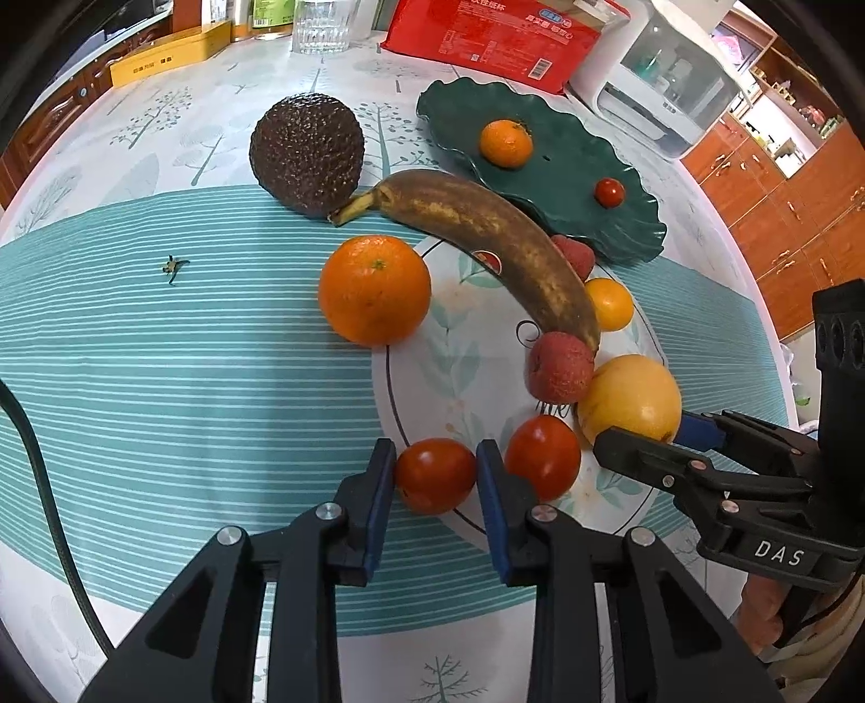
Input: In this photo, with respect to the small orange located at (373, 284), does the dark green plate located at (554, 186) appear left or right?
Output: right
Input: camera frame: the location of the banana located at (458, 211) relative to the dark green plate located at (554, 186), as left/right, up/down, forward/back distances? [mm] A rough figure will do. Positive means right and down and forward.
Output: [-86, 68, -75]
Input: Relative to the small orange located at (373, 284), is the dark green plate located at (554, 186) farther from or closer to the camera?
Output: farther
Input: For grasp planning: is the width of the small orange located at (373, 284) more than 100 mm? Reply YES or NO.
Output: NO
